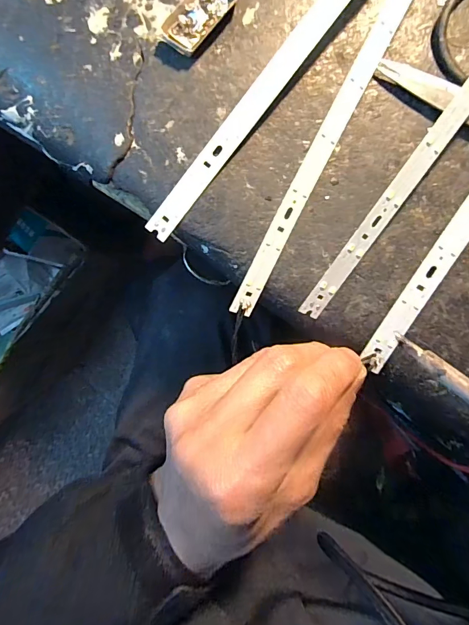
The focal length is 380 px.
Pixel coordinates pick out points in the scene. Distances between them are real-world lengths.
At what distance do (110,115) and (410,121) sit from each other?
177 mm

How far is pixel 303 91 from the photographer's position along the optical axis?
0.660 feet

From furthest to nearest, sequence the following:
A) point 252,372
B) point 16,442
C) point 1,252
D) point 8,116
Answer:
point 16,442
point 1,252
point 8,116
point 252,372

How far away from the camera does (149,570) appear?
0.790 feet

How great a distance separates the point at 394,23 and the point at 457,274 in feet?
0.466

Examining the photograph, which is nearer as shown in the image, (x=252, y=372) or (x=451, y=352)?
(x=252, y=372)

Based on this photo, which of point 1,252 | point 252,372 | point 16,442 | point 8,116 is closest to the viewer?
point 252,372

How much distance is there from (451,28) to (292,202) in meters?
0.140

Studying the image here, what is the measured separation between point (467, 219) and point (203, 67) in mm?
168

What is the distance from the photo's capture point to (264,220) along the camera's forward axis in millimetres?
218

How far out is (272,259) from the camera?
0.717ft

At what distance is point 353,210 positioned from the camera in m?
0.213

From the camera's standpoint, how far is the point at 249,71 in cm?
20.0

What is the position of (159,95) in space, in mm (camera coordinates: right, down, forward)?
(-45, -132, 204)

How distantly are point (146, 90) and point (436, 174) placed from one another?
17.7cm

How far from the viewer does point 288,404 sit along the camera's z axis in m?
0.181

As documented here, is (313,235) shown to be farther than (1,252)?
No

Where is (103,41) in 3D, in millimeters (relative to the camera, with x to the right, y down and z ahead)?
(-82, -169, 200)

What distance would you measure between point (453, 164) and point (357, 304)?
3.79 inches

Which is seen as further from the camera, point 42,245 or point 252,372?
point 42,245

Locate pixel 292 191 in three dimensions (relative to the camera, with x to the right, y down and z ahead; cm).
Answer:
(3.3, -6.9, 20.4)

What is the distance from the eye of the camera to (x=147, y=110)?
0.677ft

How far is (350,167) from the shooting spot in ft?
0.688
